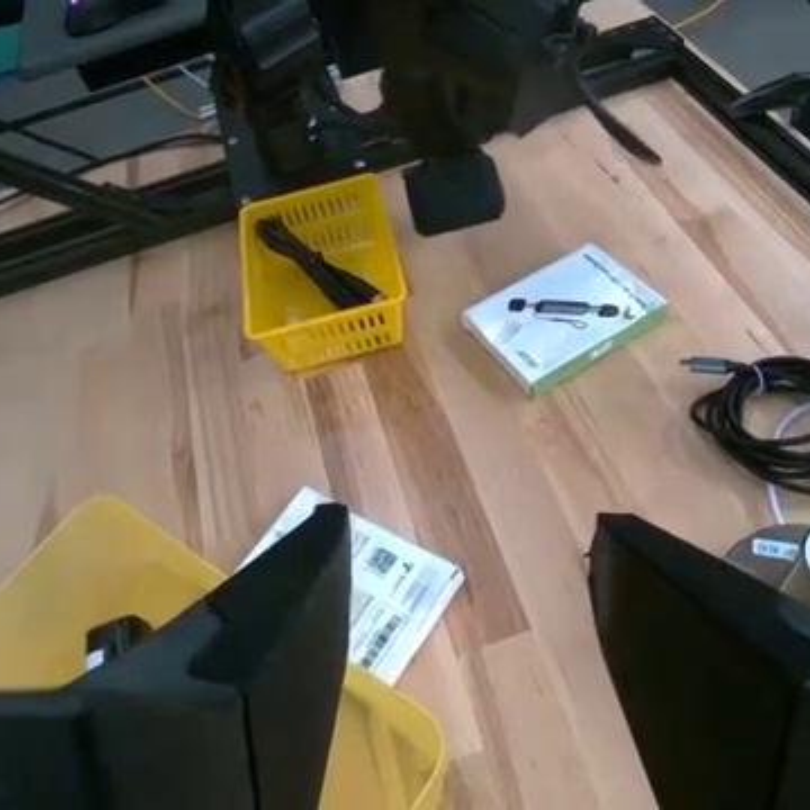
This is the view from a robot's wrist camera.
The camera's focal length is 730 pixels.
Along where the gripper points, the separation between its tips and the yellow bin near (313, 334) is 400mm.
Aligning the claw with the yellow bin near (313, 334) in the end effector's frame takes 79mm left and 75mm down.
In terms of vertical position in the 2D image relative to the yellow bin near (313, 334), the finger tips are further down.
